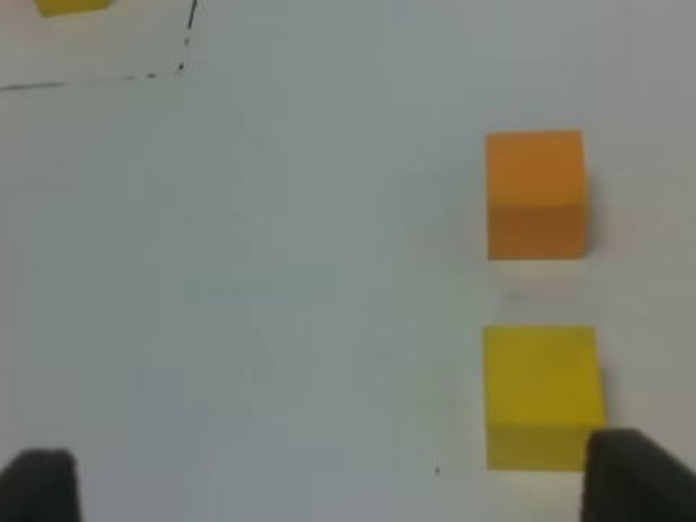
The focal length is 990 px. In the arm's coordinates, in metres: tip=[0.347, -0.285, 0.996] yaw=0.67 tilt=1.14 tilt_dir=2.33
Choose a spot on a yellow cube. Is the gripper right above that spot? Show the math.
Yellow cube: pixel (545, 395)
Going straight down, the gripper lands: below the image
Gap right in the image ~ 0.058 m
Gap up in the image ~ 0.135 m
Image right, in the arm's axes = (cos(yaw), sin(yaw)) = (cos(0.67), sin(0.67)) = (0.784, 0.621)
Image up, in the arm's axes = (-sin(yaw), cos(yaw)) = (-0.621, 0.784)
Move = gap right * image right + gap up * image up = 0.058 * (0.784, 0.621) + 0.135 * (-0.621, 0.784) = (-0.038, 0.142) m
New position = tip + move = (0.347, -0.285) + (-0.038, 0.142) = (0.309, -0.143) m
Distance to move = sqrt((-0.038)**2 + 0.142**2) = 0.147 m
Lined up (within 0.02 m)? 0.147 >= 0.02, so no
